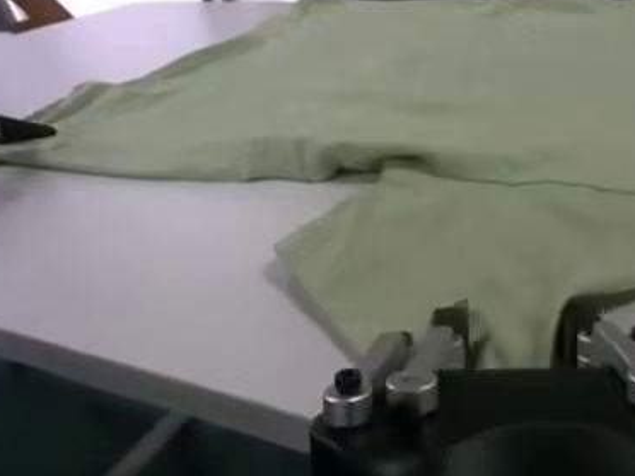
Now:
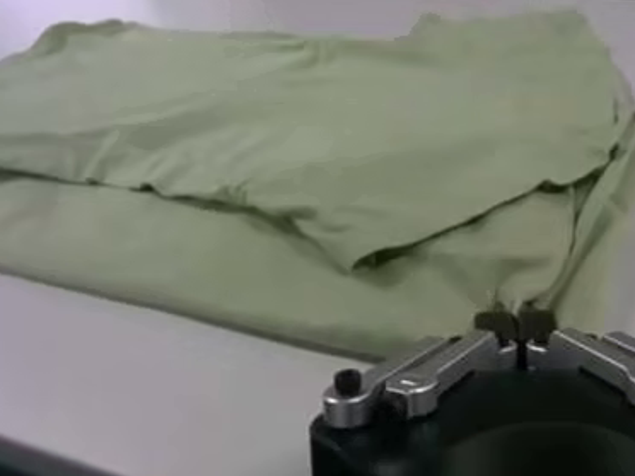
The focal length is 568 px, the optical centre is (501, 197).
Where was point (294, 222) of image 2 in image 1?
moved
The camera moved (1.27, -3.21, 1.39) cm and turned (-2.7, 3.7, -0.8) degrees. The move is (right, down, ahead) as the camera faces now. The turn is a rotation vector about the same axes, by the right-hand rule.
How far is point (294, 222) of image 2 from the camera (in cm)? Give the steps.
Match in image 1: it moved, so can't triangulate
Estimated depth ~ 29.5 cm
